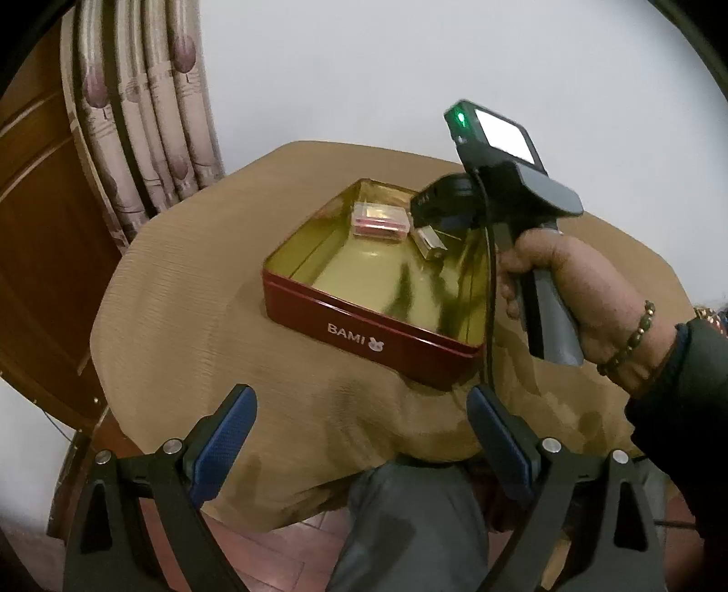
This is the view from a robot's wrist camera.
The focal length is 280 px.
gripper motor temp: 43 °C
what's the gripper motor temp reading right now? The gripper motor temp reads 43 °C.
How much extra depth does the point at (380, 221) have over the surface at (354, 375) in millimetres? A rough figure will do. 120
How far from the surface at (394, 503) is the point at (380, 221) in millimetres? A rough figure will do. 310
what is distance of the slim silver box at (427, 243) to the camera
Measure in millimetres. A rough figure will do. 326
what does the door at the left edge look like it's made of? It looks like dark brown wood.
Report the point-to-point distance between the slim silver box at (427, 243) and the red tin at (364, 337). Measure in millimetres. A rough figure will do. 172
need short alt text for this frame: Hand holding device over open box
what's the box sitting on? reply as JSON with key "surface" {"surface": "table covered with a brown cloth"}
